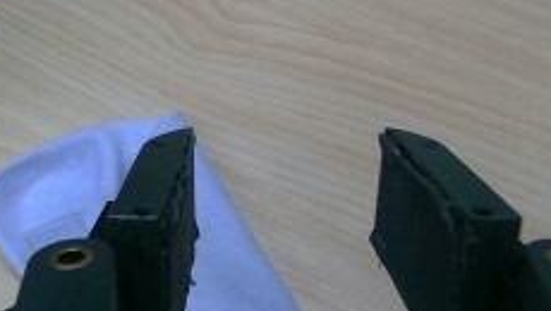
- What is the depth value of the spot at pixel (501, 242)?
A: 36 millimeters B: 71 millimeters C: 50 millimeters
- B
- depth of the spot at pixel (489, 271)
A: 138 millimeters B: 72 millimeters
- B
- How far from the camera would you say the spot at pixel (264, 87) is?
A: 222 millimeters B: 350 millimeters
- A
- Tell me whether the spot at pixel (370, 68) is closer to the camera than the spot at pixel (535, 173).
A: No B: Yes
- A
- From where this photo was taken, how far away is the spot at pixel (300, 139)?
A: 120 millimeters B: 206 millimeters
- B
